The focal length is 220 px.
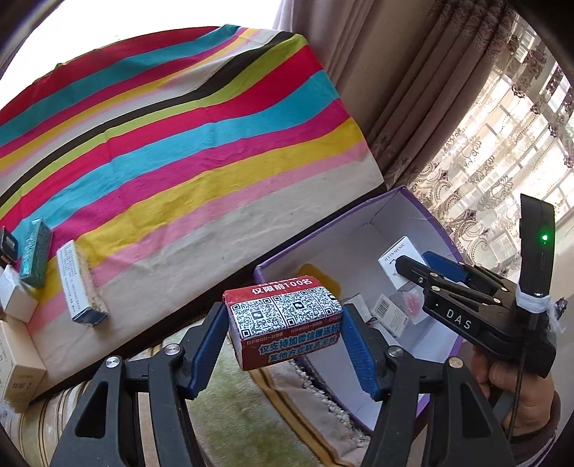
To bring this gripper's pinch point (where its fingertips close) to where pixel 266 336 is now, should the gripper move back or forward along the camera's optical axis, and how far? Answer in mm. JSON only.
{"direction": "back", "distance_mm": 35}

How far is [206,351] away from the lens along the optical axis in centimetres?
7.9

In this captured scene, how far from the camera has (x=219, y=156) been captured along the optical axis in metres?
0.263

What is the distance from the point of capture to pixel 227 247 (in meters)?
0.207

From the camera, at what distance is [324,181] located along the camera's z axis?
0.939 feet

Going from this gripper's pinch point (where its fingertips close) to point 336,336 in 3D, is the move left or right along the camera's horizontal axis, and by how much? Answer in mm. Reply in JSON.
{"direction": "right", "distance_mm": 30}

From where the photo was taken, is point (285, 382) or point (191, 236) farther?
point (191, 236)

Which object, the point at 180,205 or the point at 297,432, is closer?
the point at 297,432

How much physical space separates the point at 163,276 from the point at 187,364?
0.131 metres

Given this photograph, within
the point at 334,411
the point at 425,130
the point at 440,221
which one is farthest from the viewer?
the point at 440,221

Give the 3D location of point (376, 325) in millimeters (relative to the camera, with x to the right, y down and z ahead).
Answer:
(134, 110, 286)

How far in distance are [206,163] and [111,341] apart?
0.740ft

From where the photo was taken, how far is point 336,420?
12.0cm

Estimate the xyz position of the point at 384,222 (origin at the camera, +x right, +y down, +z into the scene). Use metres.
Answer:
(0.195, -0.052, 0.396)

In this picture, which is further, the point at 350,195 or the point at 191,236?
the point at 350,195

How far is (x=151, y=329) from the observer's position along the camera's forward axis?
15.6 centimetres

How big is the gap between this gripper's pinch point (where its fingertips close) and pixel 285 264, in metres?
0.129

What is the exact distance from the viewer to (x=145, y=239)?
18.7 cm

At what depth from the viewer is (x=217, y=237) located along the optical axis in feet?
0.684

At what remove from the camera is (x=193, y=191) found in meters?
0.227

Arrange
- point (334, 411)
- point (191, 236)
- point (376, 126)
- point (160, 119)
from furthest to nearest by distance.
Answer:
1. point (376, 126)
2. point (160, 119)
3. point (191, 236)
4. point (334, 411)

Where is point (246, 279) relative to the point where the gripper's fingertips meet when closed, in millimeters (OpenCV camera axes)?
(-35, -6, 77)

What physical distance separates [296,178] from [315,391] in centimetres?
23.9

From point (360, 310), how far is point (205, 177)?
0.260 metres

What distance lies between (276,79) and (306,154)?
18.6cm

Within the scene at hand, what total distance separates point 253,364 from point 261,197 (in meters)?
0.186

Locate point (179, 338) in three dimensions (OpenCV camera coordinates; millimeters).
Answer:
(-84, 72, 154)
